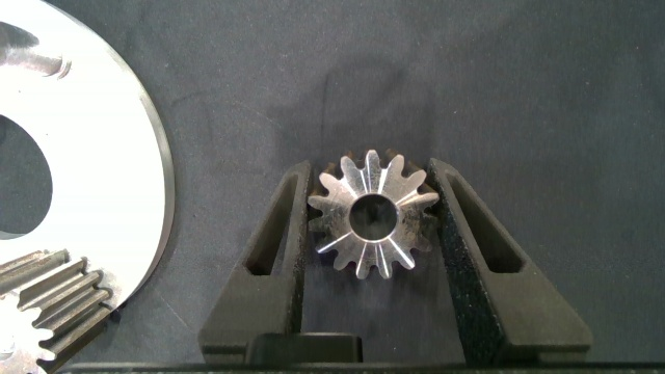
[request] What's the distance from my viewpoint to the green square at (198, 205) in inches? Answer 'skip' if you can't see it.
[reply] skip
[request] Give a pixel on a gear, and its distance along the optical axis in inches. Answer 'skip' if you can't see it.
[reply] (370, 212), 4.5 inches
